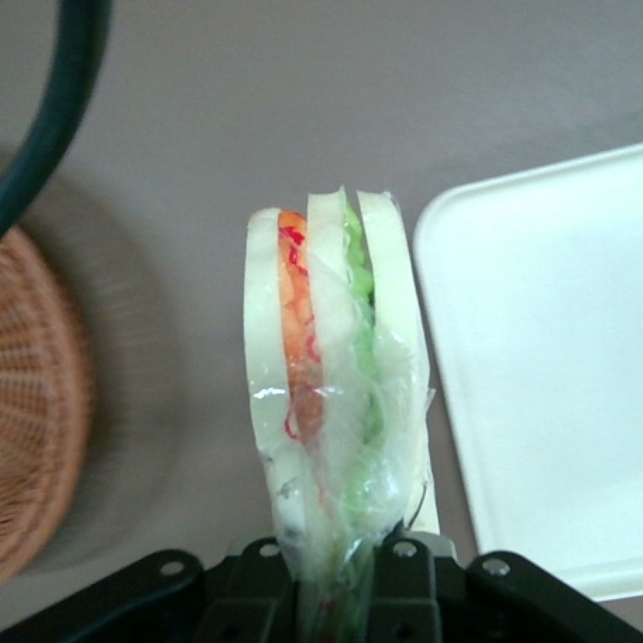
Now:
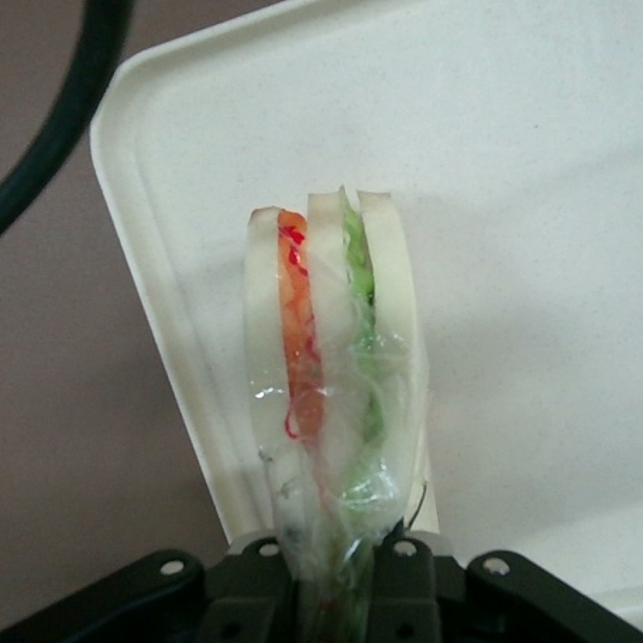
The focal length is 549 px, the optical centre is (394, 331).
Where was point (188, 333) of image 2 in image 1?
[455, 359]
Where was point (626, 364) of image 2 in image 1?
out of view
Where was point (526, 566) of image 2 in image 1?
on the gripper
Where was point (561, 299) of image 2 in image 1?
out of view
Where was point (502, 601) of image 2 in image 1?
on the gripper
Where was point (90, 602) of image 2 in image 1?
on the gripper
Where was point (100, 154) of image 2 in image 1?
[419, 242]
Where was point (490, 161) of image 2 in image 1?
out of view
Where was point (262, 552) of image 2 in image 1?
on the gripper
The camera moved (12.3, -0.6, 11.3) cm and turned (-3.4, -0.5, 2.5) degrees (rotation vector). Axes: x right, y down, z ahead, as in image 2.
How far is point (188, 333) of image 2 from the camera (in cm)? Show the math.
Same point in image 1: (455, 359)
Lens distortion: small
Without the rotation = (455, 359) rotated by (3.4, 0.5, -2.5) degrees = (460, 324)
Shift in x = 460 - 188 = 272 px
Pixels from centre = 460 - 394 = 66 px
Depth = (focal length * move right - pixels from centre * move ahead) / shift = (549 * 12.3 - 66 * 11.3) / 272 = (6752.7 - 745.8) / 272 = 6006.9 / 272 = 22.1 cm
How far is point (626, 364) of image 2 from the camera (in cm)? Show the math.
Same point in image 1: out of view, so can't triangulate
Estimated depth ~ 20.6 cm
